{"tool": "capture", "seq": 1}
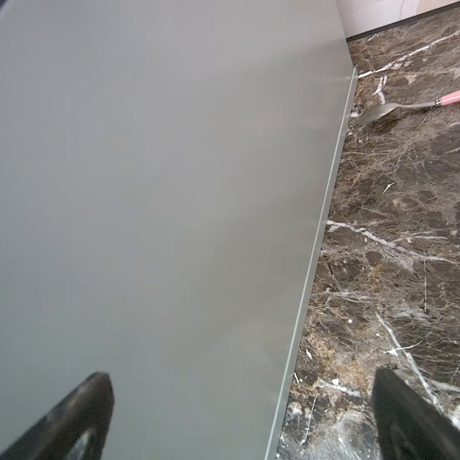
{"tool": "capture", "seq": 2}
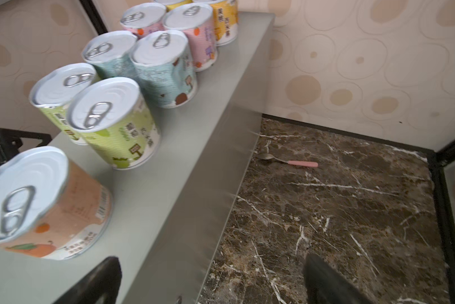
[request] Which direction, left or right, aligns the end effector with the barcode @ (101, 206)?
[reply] left
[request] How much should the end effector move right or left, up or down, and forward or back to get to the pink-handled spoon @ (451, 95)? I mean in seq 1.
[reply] 252 millimetres to the right, then 64 millimetres up, then 299 millimetres forward
